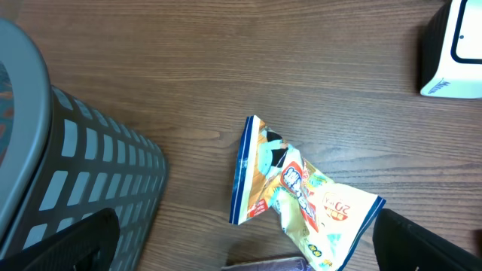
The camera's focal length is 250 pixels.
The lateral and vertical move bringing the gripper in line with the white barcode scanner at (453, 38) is 26 centimeters to the right and 5 centimeters up.
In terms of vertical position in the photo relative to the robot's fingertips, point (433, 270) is further down.
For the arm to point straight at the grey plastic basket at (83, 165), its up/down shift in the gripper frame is 3 centimeters down.
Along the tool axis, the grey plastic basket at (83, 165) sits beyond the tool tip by 8 centimeters.
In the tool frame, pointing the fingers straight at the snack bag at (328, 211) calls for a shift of 11 centimeters to the right and 15 centimeters down.
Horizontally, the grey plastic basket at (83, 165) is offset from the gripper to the left.
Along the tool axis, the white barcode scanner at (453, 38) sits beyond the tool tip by 25 centimeters.
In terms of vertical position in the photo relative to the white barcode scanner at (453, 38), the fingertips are further down.
